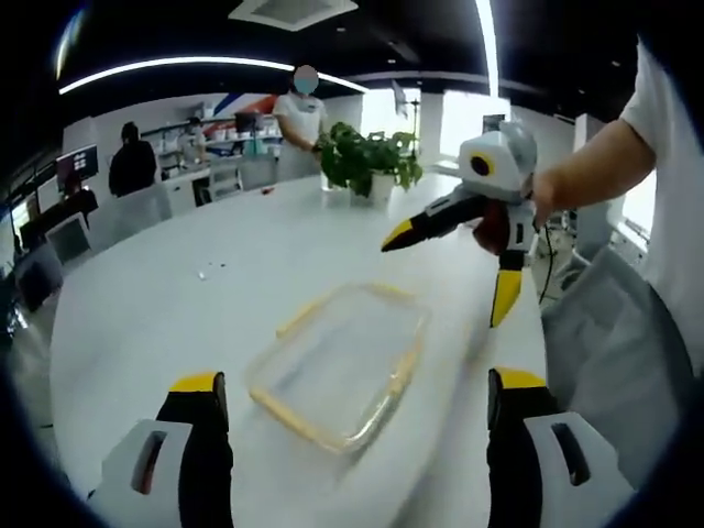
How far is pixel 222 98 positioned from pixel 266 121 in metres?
1.73

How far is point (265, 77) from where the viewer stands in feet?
12.41

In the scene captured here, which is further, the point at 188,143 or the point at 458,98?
the point at 458,98

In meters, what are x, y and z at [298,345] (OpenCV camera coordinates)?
(-0.073, 0.099, 0.269)

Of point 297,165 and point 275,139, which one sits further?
point 275,139

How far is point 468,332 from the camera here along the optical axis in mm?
293

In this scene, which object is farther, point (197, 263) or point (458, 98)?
point (458, 98)

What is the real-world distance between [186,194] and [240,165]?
788 millimetres

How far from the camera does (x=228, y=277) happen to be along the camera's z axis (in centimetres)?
38.5

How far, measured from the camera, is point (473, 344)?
0.27 meters

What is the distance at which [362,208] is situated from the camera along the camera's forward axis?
2.525ft

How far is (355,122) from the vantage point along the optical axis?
539.9 centimetres

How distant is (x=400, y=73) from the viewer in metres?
3.96

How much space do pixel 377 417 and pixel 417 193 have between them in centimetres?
102.8

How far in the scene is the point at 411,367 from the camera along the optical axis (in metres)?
0.24

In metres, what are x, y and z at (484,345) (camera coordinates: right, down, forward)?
(0.172, 0.110, 0.270)

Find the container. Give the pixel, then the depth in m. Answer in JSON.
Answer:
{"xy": [336, 363], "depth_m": 0.250}

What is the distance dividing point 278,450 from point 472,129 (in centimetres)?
593.1
